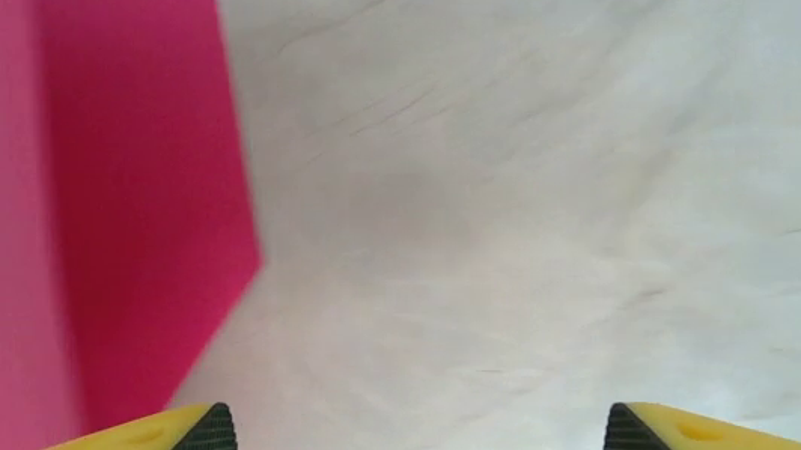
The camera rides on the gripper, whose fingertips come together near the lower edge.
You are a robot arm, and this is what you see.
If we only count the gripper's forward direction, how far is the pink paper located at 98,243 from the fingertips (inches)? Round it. 3 in
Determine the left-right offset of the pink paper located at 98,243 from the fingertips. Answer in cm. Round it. 9 cm left
